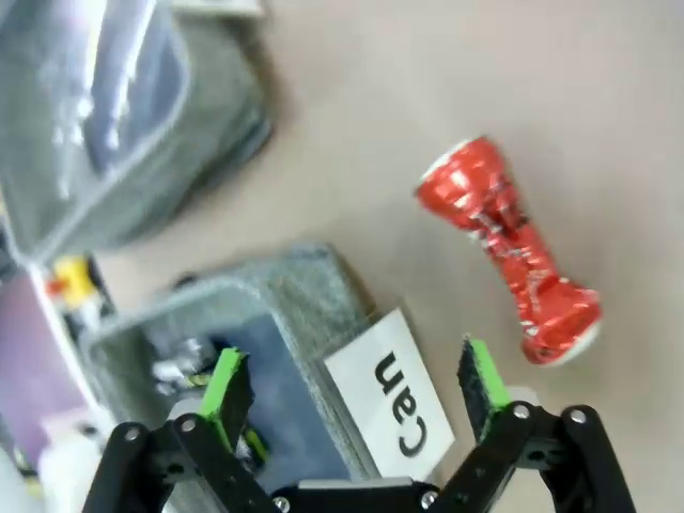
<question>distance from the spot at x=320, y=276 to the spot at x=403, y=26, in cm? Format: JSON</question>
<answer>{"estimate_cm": 16.6}</answer>
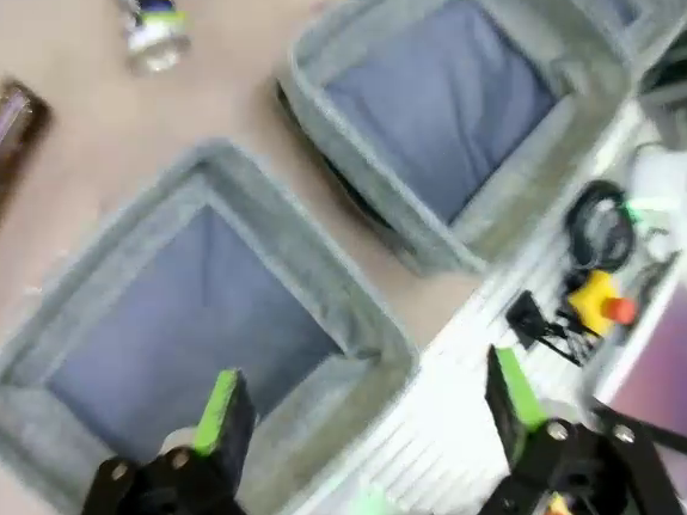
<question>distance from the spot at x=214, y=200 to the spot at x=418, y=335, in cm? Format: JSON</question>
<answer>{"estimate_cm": 21.6}</answer>
